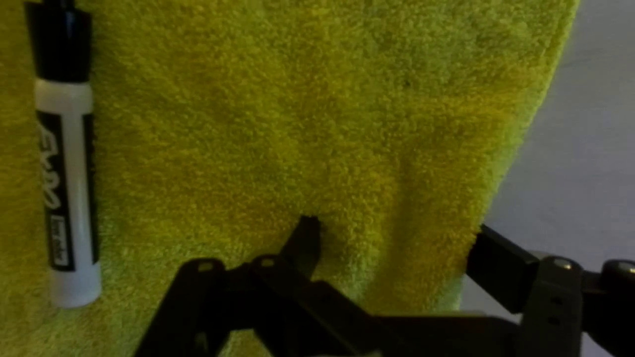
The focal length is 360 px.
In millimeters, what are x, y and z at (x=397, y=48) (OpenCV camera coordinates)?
(27, -46, 126)

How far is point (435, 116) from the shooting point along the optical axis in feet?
0.427

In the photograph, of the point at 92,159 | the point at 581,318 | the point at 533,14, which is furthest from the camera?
the point at 92,159

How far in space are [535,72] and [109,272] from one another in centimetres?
18.4

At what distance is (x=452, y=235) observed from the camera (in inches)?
5.43

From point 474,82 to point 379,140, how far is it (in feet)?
0.124

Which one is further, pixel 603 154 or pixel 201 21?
pixel 603 154

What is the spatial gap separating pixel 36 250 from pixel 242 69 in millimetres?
122

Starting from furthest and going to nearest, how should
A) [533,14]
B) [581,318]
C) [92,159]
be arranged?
1. [92,159]
2. [533,14]
3. [581,318]

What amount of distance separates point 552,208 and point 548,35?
7.6cm

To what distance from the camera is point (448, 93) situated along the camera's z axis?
0.422ft

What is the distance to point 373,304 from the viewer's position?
0.156 meters

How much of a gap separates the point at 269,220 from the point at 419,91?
0.252 ft

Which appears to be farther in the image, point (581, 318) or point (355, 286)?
point (355, 286)

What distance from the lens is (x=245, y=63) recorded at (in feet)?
0.425

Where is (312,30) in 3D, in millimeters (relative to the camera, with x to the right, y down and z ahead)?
(-2, -52, 125)

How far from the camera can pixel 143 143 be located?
141 mm

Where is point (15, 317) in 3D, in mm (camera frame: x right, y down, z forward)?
(-139, 63, 167)

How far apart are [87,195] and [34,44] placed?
5.5cm

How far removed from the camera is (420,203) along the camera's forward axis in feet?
0.456

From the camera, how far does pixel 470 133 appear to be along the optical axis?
12.9 centimetres

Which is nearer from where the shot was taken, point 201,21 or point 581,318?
point 581,318

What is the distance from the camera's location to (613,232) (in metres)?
0.162
